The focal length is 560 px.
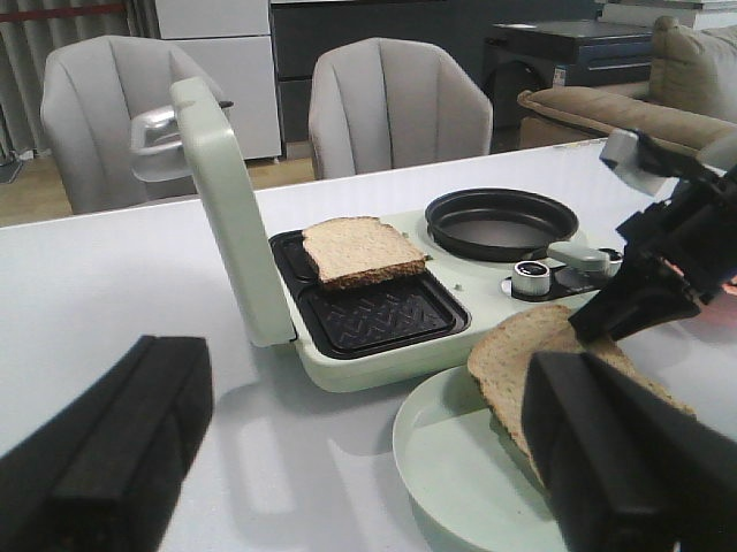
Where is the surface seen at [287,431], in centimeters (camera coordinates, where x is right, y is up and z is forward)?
(-6.5, -14.4, 44.9)

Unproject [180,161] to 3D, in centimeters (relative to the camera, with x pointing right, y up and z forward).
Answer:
(-12.5, 5.9, 37.4)

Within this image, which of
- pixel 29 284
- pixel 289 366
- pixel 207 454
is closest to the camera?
pixel 207 454

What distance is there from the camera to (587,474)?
80 mm

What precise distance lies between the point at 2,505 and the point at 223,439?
0.408 m

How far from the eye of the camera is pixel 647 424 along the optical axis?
7.9 centimetres

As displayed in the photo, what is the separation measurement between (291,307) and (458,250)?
186mm

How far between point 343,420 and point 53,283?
0.422 m

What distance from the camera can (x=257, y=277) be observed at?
37.1 centimetres

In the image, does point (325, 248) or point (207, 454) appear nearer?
point (207, 454)

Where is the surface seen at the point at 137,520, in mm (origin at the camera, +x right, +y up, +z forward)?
(-29, -34, 71)

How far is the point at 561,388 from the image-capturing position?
3.71 inches

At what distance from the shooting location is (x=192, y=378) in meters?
0.090

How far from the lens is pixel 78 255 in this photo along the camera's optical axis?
0.733 m

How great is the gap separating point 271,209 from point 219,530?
54.5 centimetres

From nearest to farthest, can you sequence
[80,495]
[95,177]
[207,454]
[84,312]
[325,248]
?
[80,495], [207,454], [325,248], [84,312], [95,177]

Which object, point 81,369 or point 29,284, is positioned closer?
point 81,369

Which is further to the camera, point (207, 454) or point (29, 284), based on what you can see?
point (29, 284)

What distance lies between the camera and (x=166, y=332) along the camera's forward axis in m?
0.577

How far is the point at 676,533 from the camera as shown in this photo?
72 mm

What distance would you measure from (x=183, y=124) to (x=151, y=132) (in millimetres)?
92

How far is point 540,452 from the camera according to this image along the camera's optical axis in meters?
0.098

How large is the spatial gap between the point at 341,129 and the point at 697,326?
983 millimetres
